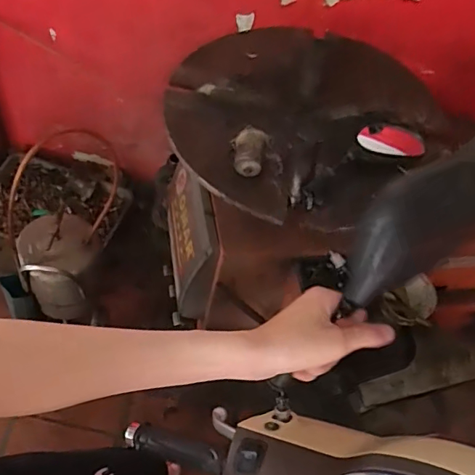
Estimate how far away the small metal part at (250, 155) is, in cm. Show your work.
Edge pixels: (249, 126), (249, 178)
Physical size ≈ 8.9 cm
Size in the image = 178 - 126 = 52 px
Focal length ≈ 490 px
Distance = focal length · physical size / size in the image = 490 · 8.9 / 52 = 83.9 cm
